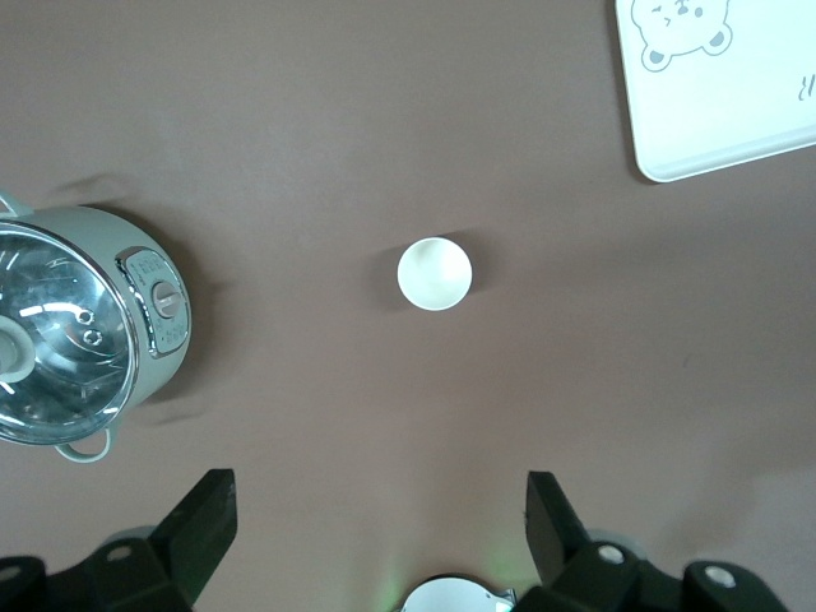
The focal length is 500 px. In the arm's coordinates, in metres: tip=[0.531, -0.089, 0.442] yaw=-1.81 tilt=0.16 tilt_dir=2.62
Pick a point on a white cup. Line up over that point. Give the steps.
White cup: at (435, 273)
Going straight down, the gripper lands at: (419, 278)
Error right in the image ≈ 0.019 m
Error up in the image ≈ 0.004 m
Image right, in the arm's axes = (cos(yaw), sin(yaw)) = (cos(-1.81), sin(-1.81)) = (-0.237, -0.972)
Image up, in the arm's axes = (-sin(yaw), cos(yaw)) = (0.972, -0.237)
Move = error right × image right + error up × image up = 0.019 × (-0.237, -0.972) + 0.004 × (0.972, -0.237) = (-0.001, -0.019) m
New position = tip + move = (0.531, -0.089) + (-0.001, -0.019) = (0.530, -0.108) m
Distance to move = √((-0.001)² + (-0.019)²) = 0.019 m
Lined up before the move (within 0.02 m)? 0.019 < 0.02, so yes
